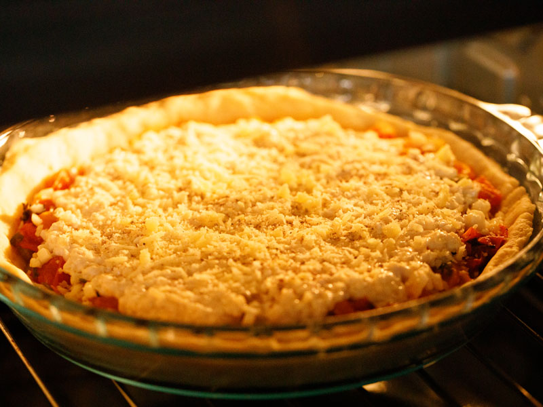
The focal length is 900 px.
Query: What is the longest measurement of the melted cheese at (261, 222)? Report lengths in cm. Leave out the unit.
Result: 20.0
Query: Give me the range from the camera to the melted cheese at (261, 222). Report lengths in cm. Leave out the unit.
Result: 40.0
